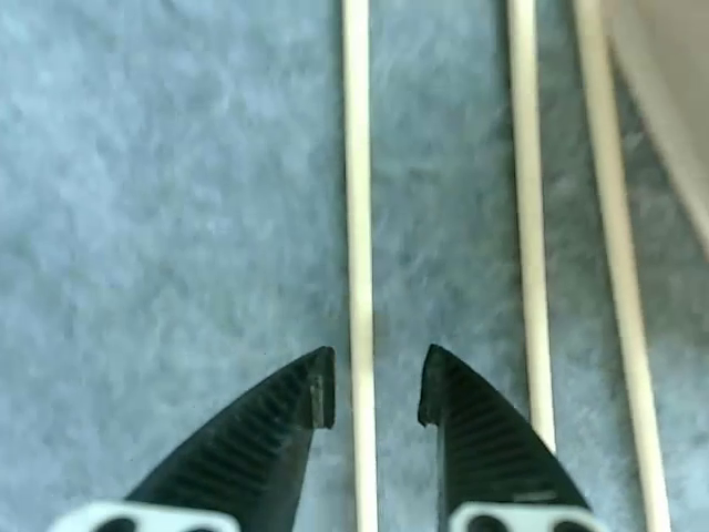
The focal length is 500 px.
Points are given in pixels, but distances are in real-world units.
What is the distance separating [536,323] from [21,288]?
0.128 meters

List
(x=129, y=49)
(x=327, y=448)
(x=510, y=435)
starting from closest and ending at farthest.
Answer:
(x=510, y=435)
(x=129, y=49)
(x=327, y=448)

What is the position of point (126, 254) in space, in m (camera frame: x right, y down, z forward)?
(-0.059, -0.003, 0.122)

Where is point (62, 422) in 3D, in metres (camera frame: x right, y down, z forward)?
(-0.079, 0.040, 0.129)

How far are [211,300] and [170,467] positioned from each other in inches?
1.95

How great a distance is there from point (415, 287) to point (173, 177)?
65 millimetres

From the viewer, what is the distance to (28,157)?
0.382 feet

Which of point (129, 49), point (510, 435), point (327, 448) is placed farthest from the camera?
point (327, 448)

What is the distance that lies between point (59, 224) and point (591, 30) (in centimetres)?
13.1

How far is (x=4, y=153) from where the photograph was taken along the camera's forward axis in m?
0.116

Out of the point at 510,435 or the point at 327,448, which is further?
the point at 327,448

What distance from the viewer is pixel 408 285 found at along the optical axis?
128 mm

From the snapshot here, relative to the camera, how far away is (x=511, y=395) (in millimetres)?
136

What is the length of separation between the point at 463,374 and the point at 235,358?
59 millimetres

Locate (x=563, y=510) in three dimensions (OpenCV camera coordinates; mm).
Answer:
(30, 37, 76)

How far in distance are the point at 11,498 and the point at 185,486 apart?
8.9 cm

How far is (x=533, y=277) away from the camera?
0.126 meters

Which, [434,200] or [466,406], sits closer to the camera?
[466,406]

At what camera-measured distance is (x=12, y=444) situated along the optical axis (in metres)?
0.130

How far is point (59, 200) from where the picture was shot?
119 mm

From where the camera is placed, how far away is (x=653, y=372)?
0.137m

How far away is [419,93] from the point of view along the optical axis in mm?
118
